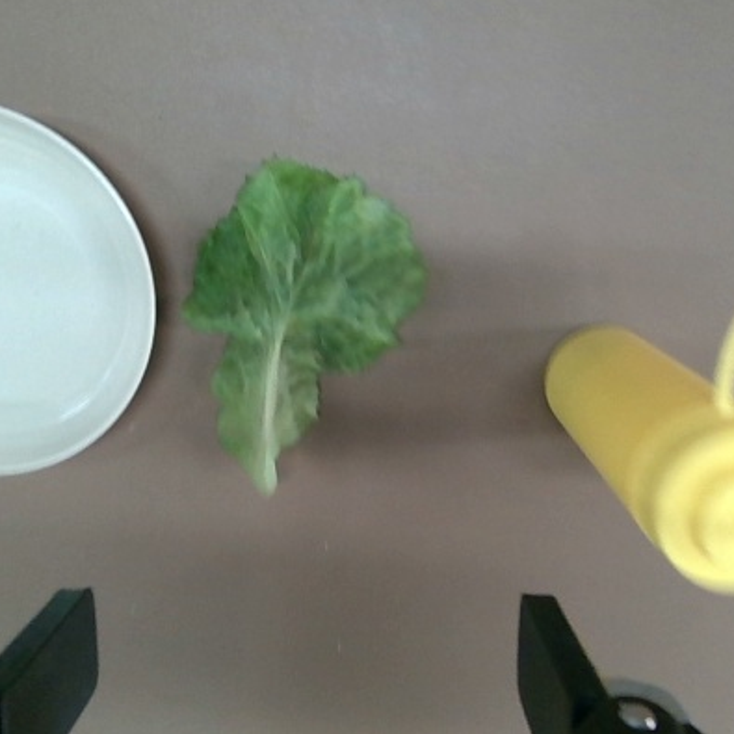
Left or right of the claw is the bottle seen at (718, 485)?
right
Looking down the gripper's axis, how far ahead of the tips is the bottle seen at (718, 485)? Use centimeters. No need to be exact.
8 centimeters
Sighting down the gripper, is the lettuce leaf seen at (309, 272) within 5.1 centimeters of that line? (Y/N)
N
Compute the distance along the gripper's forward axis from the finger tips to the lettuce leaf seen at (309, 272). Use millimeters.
226 millimeters
